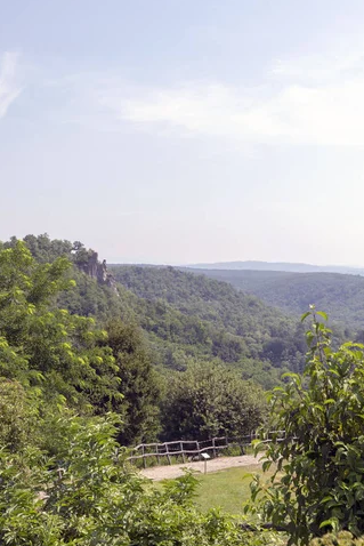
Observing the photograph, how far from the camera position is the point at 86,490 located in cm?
377

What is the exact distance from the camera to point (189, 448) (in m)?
23.3

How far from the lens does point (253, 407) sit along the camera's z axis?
2479 cm

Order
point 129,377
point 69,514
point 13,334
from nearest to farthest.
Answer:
point 69,514
point 13,334
point 129,377

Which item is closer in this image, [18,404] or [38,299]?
[18,404]

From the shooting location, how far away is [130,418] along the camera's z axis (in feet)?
72.3

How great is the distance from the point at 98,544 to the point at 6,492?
1120 mm

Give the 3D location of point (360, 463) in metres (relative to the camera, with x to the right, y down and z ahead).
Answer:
(1.12, 1.19, 2.93)

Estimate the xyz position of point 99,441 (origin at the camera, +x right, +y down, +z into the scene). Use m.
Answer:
(-0.71, 1.46, 3.99)

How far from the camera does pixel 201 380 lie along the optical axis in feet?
82.3

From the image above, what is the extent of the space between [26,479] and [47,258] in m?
67.3

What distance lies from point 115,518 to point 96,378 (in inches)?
630

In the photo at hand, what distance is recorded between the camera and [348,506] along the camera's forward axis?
2796 millimetres

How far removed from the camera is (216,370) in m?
26.4

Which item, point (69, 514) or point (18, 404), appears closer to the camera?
point (69, 514)

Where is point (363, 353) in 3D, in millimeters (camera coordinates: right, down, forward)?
(1307, 582, 3371)

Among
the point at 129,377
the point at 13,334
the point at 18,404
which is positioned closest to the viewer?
the point at 18,404

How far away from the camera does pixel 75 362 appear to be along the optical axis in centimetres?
1638

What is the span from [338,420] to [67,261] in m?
15.5

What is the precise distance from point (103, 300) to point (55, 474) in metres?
69.3

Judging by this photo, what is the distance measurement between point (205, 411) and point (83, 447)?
68.8 feet

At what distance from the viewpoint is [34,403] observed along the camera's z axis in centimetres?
1085

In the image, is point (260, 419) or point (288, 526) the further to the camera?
point (260, 419)
